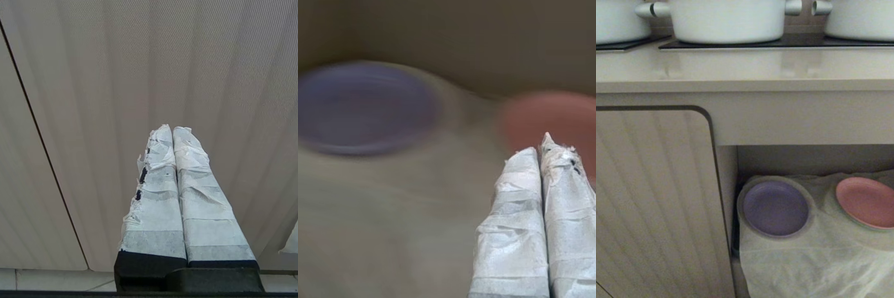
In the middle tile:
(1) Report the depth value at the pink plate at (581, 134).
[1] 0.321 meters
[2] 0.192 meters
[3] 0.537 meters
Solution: 3
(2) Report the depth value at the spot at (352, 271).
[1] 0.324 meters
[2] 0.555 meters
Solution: 2
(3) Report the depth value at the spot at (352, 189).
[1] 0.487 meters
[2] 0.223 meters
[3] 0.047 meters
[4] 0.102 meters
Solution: 1
